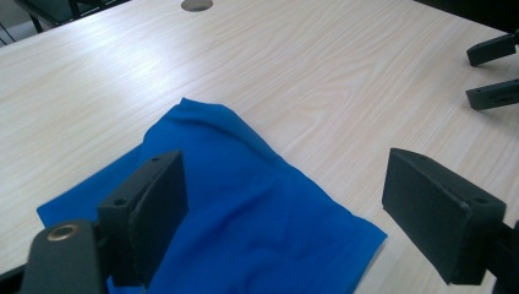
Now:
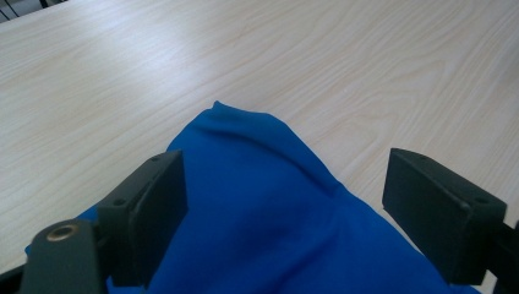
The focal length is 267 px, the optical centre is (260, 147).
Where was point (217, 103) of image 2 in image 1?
[184, 99]
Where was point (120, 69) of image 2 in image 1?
[109, 78]
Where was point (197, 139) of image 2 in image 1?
[169, 126]
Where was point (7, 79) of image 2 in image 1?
[15, 89]
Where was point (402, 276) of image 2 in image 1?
[319, 216]
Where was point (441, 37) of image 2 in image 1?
[374, 45]
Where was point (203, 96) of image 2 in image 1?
[178, 96]
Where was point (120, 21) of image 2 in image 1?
[109, 40]
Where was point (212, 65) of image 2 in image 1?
[185, 73]
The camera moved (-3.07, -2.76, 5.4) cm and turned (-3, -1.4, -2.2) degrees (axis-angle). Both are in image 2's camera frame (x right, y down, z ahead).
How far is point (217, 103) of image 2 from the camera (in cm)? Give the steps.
Match in image 1: (184, 99)
Lens distortion: small
With the camera's turn undone = (184, 99) rotated by (3, 1.4, 2.2) degrees = (192, 82)
Shift in x = 192 - 217 = -25 px
Pixels from centre = 192 - 260 = -68 px
Depth = (focal length · move right - pixels from centre · move ahead) / shift = (267 · (-3.07) - (-68) · 5.4) / (-25) = (-819.69 - (-367.2)) / (-25) = -452.49 / (-25) = 18.1 cm
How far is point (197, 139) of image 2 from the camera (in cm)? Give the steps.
Match in image 1: (169, 126)
Lens distortion: small
With the camera's turn undone = (169, 126) rotated by (3, 1.4, 2.2) degrees = (177, 109)
Shift in y = 109 - 139 = -30 px
Pixels from centre = 109 - 147 = -38 px
Depth = (focal length · move down - pixels from centre · move ahead) / shift = (267 · (-2.76) - (-38) · 5.4) / (-30) = (-736.92 - (-205.2)) / (-30) = -531.72 / (-30) = 17.7 cm
